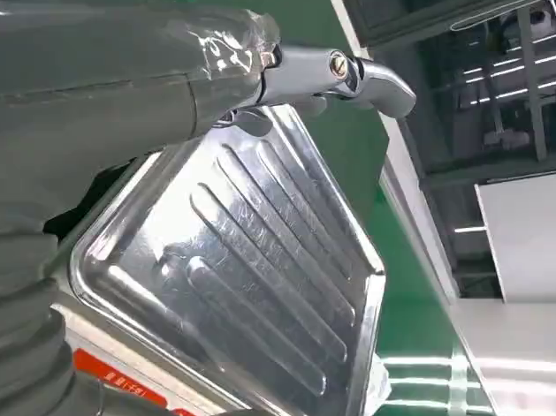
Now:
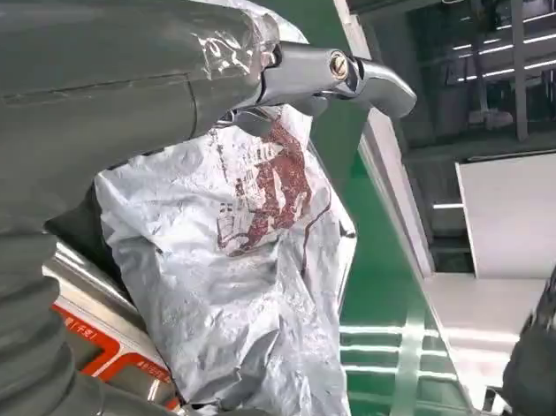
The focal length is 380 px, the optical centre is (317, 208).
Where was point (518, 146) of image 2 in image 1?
[538, 165]
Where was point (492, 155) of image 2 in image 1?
[512, 175]
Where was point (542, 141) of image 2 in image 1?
out of view
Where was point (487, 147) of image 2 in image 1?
[506, 169]
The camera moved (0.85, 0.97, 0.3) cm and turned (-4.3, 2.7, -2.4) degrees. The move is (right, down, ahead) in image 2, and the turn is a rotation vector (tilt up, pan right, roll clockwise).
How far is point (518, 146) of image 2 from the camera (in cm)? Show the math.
Match in image 1: (538, 165)
Lens distortion: small
With the camera's turn undone = (538, 165) rotated by (4.3, -2.7, 2.4) degrees = (519, 146)
Disparity in x = 519 - 518 = 1 px, too small to triangulate
Depth ≈ 285.1 cm
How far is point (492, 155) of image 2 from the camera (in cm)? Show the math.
Match in image 1: (512, 175)
Lens distortion: small
With the camera's turn undone = (512, 175) rotated by (4.3, -2.7, 2.4) degrees = (493, 155)
Disparity in x = 493 - 492 = 1 px, too small to triangulate
Depth ≈ 296.7 cm
